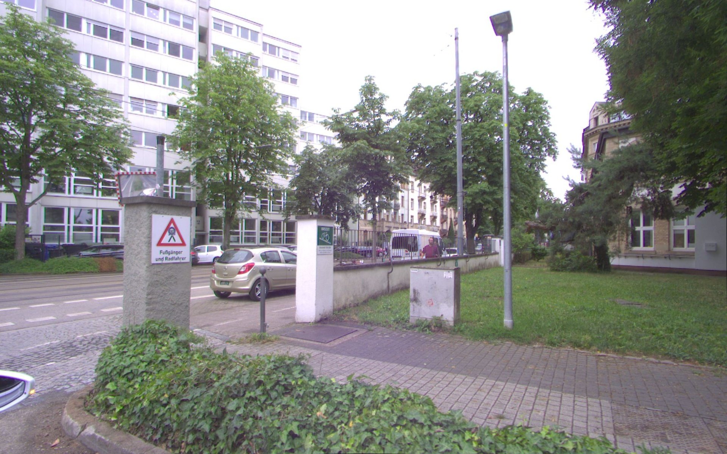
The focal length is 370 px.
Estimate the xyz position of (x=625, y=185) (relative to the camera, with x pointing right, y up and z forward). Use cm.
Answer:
(1019, 182, 1448)

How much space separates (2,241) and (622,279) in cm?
3253

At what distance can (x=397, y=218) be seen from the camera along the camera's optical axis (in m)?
71.5

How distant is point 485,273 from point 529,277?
224cm

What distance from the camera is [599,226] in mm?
16051

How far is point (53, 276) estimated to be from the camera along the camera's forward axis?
1661 cm

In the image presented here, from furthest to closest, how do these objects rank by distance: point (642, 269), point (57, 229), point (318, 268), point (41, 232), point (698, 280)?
point (57, 229), point (41, 232), point (642, 269), point (698, 280), point (318, 268)

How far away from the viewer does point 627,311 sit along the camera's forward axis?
7294mm

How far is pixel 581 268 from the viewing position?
57.3 feet

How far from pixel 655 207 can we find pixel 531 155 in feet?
48.3

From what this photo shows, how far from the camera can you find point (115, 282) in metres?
14.3

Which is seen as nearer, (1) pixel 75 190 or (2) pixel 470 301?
(2) pixel 470 301

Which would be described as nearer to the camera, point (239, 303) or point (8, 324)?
point (8, 324)

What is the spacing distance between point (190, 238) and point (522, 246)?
23.8m

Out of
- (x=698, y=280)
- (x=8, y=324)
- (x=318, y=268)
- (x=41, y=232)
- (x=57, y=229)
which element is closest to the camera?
(x=318, y=268)

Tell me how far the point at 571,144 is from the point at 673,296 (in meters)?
9.58

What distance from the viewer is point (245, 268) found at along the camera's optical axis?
10305 mm

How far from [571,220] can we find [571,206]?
85cm

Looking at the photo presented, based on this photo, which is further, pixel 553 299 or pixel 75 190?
pixel 75 190

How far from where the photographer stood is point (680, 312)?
6.98 metres

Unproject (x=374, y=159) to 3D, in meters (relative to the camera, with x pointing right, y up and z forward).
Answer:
(0.50, 3.52, 18.22)

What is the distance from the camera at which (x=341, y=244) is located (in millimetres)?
7735

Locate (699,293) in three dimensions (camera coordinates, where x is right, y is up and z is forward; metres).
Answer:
(9.39, -1.59, 10.42)
